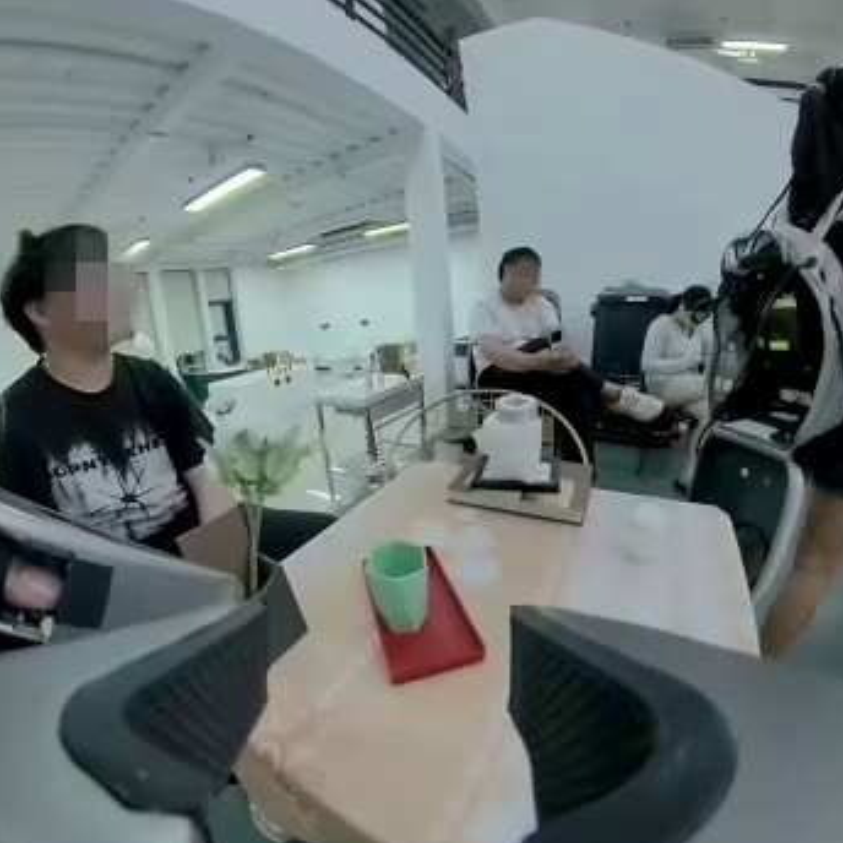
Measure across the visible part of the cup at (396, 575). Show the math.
True size: about 10.1 cm
Edge pixels: (396, 542), (396, 633)
Apparent size = 633 - 542 = 91 px
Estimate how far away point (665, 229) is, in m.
2.259
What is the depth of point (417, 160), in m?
2.426
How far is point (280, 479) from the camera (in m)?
0.421
